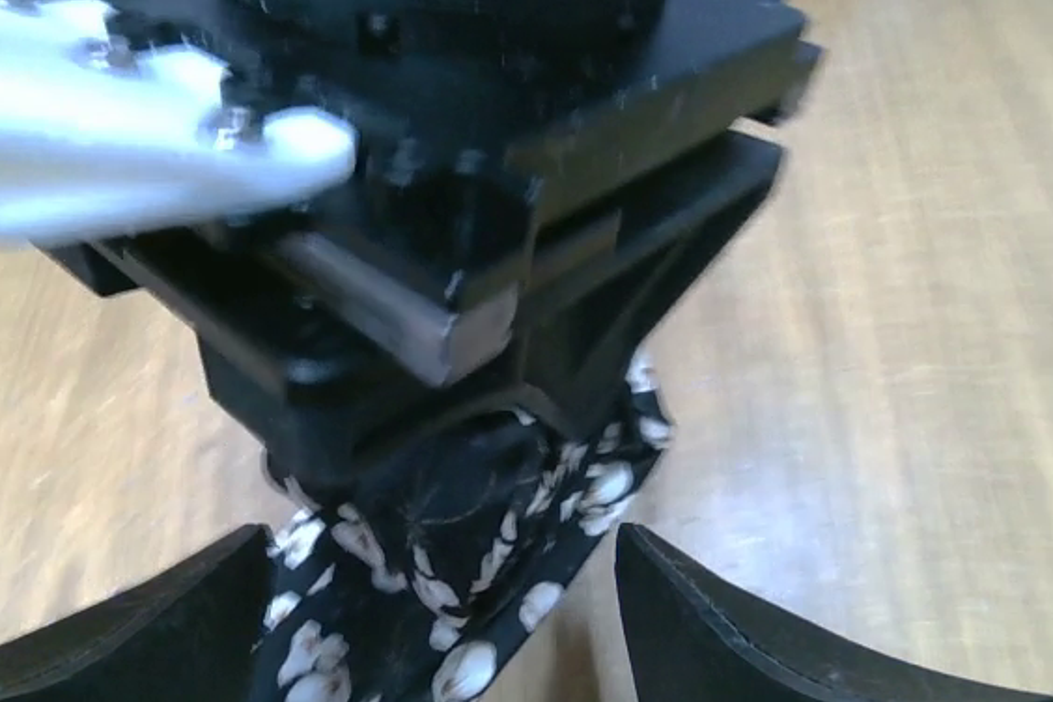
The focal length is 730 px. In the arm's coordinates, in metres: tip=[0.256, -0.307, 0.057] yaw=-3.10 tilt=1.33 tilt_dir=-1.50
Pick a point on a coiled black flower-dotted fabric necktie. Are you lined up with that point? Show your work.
Coiled black flower-dotted fabric necktie: at (398, 617)
Going straight down, the gripper lands at: (440, 541)
Offset right in the image ≈ -0.014 m
Offset up in the image ≈ -0.009 m
Image right, in the arm's axes = (cos(yaw), sin(yaw)) = (cos(-3.10), sin(-3.10)) = (-0.999, -0.042)
Image up, in the arm's axes = (-sin(yaw), cos(yaw)) = (0.042, -0.999)
Move = offset right · image right + offset up · image up = -0.014 · (-0.999, -0.042) + (-0.009) · (0.042, -0.999) = (0.014, 0.010) m
Target = tip + move = (0.256, -0.307) + (0.014, 0.010) = (0.270, -0.297) m
Length of the move = √(0.014² + 0.010²) = 0.017 m
Lined up (within 0.02 m)? 0.017 < 0.02, so yes
